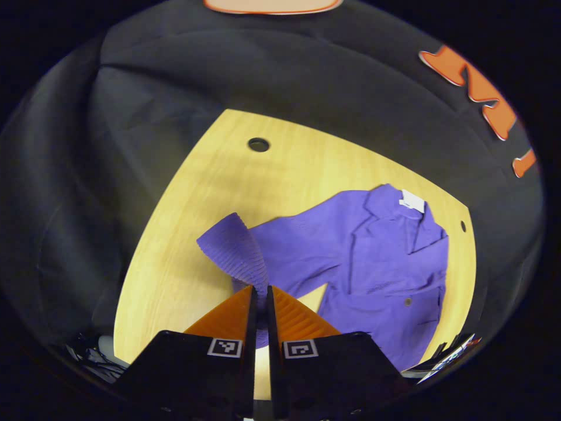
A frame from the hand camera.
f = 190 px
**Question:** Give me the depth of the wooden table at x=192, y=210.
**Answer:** 32.3 cm

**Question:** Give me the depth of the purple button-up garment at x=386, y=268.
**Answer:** 33.2 cm

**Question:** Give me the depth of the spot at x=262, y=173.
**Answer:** 39.4 cm

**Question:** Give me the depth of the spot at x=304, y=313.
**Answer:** 9.7 cm

